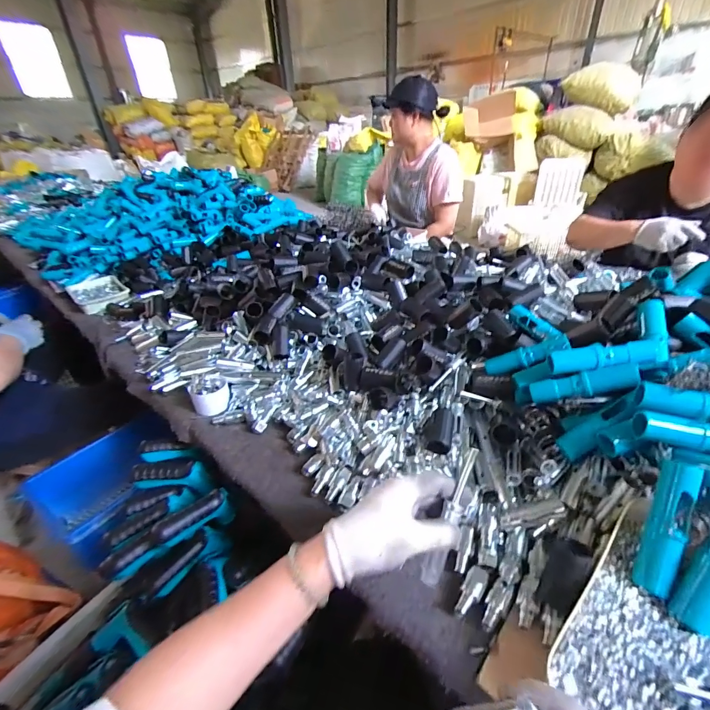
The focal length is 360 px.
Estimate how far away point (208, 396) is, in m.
0.648
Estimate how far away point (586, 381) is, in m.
0.458
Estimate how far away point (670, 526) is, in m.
0.329
